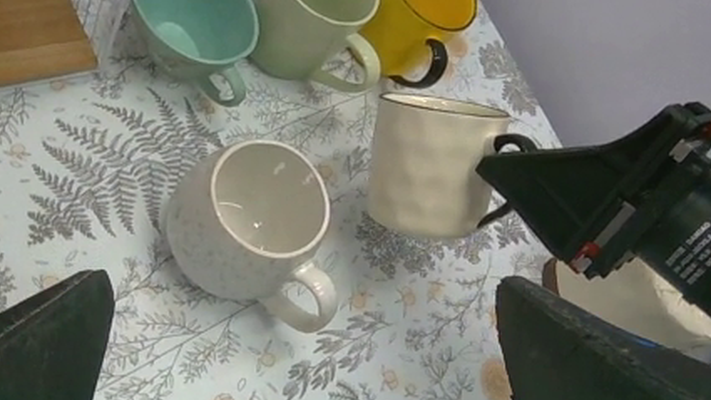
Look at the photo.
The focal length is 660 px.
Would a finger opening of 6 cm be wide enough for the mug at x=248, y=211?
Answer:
no
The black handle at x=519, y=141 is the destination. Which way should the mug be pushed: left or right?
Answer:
right
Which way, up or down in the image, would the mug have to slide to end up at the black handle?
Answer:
up
